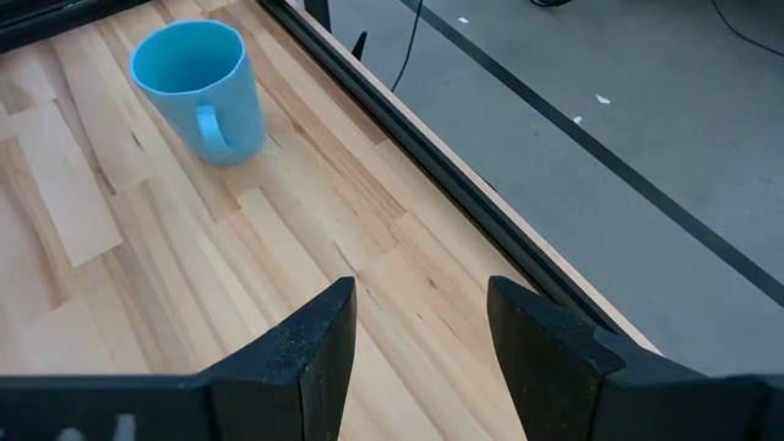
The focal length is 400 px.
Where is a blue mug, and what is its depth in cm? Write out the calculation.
Pixel: (191, 74)
Opposite edges: (169, 121), (246, 57)
Apparent span = √((246 - 169)² + (121 - 57)²) = 100 px
Actual span ≈ 8.2 cm
Depth = focal length · actual span / apparent span = 400 · 8.2 / 100 = 32.8 cm
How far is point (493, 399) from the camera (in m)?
0.287
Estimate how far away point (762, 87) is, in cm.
173.3
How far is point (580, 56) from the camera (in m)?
1.794
